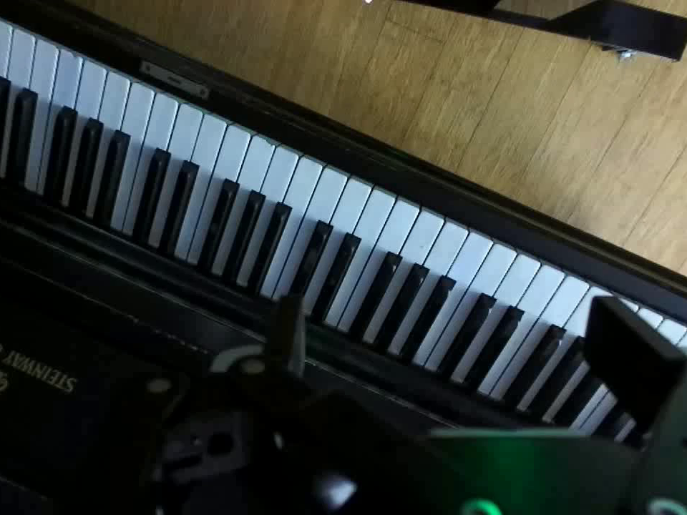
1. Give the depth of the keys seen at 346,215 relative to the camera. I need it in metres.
0.483 metres
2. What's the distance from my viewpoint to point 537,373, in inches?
19.7 inches
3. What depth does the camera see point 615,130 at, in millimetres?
1170 millimetres
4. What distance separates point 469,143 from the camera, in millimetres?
1211 millimetres
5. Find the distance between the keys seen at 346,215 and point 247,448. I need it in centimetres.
37.7 centimetres
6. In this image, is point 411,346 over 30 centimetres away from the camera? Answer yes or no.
yes
